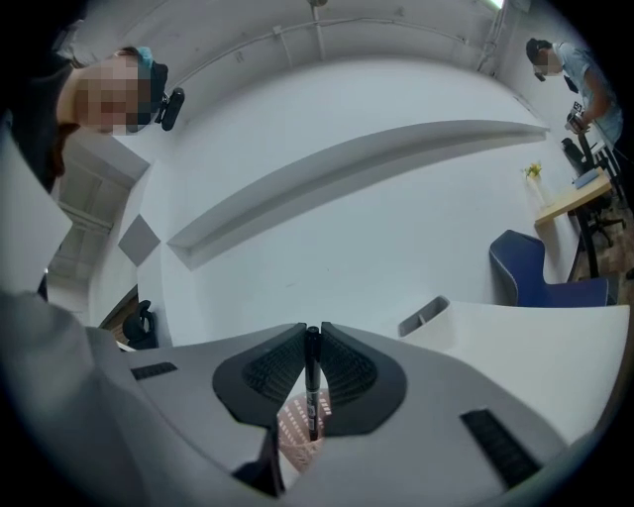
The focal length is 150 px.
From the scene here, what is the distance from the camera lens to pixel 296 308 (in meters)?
0.609

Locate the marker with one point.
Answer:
(312, 381)

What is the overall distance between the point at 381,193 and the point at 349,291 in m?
0.482

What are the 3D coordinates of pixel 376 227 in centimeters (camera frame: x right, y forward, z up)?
(26.2, 62.7, 10.7)

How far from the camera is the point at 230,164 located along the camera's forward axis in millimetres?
652

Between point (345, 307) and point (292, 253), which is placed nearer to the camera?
point (345, 307)

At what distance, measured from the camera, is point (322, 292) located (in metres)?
0.607

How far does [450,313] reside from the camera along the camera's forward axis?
0.223 m

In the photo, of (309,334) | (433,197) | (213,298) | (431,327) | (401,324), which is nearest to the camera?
(309,334)

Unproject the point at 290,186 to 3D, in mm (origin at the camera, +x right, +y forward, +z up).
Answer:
(-134, 712, 328)

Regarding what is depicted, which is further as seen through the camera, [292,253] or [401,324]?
[292,253]

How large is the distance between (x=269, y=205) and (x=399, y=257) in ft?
2.205

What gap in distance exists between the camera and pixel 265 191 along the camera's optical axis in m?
0.676

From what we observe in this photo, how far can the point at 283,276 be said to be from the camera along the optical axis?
649mm

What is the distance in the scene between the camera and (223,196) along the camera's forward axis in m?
0.605

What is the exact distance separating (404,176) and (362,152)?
252mm

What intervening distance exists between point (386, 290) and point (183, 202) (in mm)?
1142

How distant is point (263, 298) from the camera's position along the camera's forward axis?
0.643 meters
